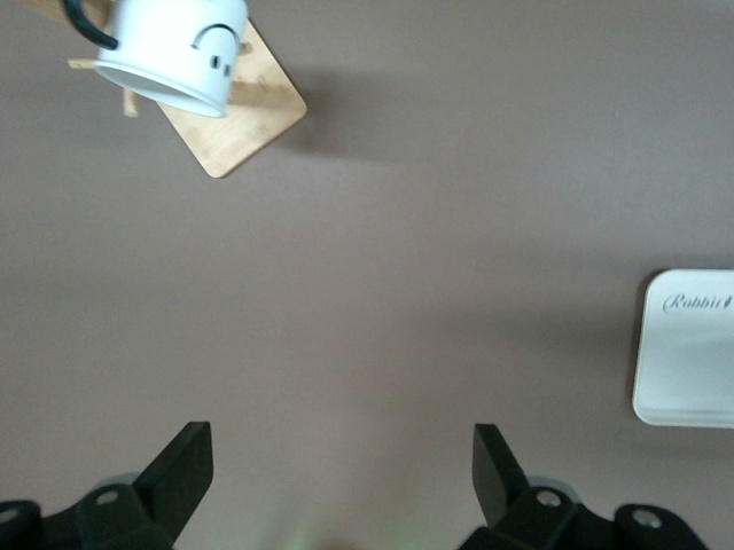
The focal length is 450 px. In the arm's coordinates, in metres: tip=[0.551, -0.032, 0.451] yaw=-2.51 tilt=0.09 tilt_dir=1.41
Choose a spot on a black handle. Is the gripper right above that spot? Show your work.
Black handle: pixel (110, 42)
Where the gripper would land: (385, 275)
Error right in the picture ≈ -0.157 m
Error up in the picture ≈ 0.193 m
Picture right, in the arm's axes = (cos(yaw), sin(yaw)) = (cos(-2.51), sin(-2.51)) = (-0.807, -0.590)
Picture up, in the arm's axes = (-sin(yaw), cos(yaw)) = (0.590, -0.807)
Move = error right × picture right + error up × picture up = -0.157 × (-0.807, -0.590) + 0.193 × (0.590, -0.807) = (0.241, -0.063) m
Goal = tip + move = (0.551, -0.032) + (0.241, -0.063) = (0.792, -0.095) m
Distance to move = √(0.241² + (-0.063)²) = 0.249 m
Lined up (within 0.02 m)? 0.249 ≥ 0.02, so no
